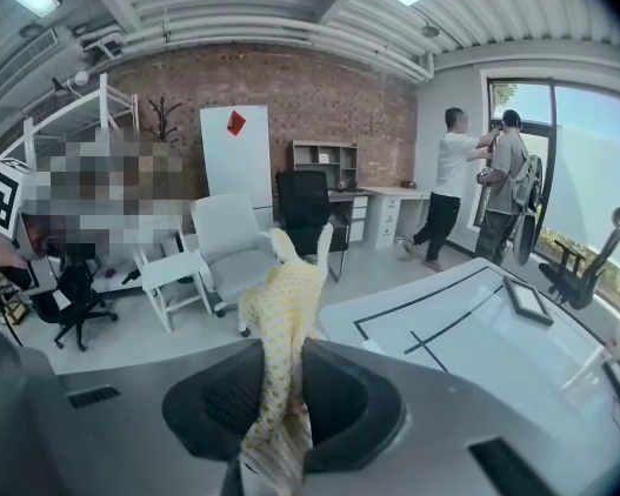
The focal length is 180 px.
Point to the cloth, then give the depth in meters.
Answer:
(286, 306), 0.096 meters

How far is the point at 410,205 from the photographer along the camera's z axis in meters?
2.542

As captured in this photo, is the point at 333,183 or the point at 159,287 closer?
the point at 159,287

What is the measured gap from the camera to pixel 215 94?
1390 millimetres

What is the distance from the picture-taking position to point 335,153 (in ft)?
7.022

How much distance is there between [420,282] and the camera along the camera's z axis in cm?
36.7

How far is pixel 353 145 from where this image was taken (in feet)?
7.021

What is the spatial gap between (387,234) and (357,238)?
1.409 ft

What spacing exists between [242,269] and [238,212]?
0.440m

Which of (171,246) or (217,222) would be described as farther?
(171,246)

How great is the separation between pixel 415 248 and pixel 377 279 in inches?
44.19

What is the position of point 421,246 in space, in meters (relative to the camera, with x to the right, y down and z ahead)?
(1.655, -0.035, 2.487)

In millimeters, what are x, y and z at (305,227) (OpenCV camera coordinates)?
(-43, -198, 1718)

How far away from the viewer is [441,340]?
231 millimetres

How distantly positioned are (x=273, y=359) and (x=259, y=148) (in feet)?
5.043

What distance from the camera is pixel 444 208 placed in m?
1.610

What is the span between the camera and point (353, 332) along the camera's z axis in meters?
0.254

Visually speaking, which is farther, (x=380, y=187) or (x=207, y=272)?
(x=380, y=187)
